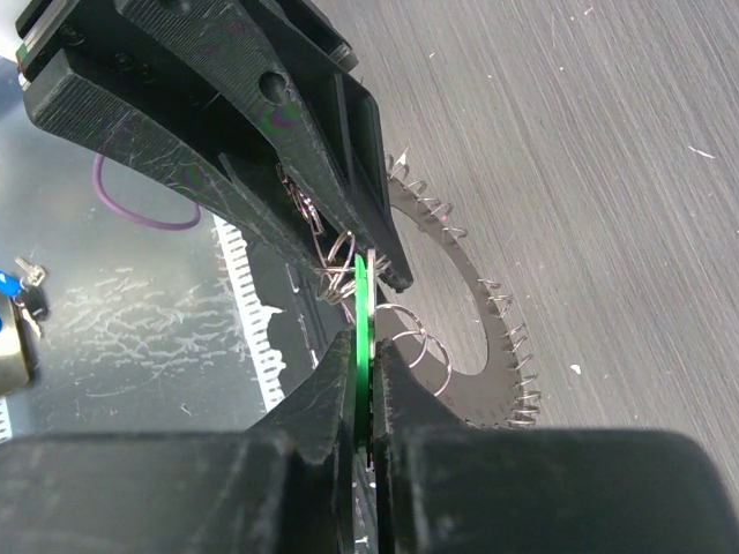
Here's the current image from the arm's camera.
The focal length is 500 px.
Q: Depth reading at the spot at (4,233) in m? A rough figure will do. Number only.
A: 0.66
Q: If I'm looking through this camera, how far away is the spot at (736,319) in m? A rough figure will do. Number only.
A: 0.45
Q: At what distance from the camera does the spot at (239,413) appear in m? A rough figure will do. Number only.
A: 0.55
Q: What is the distance between the camera and the spot at (657,181) in m? A rough figure will do. Number only.
A: 0.48
Q: dist the spot at (239,413) to the spot at (157,36) in m? A rough figure will do. Number only.
A: 0.48
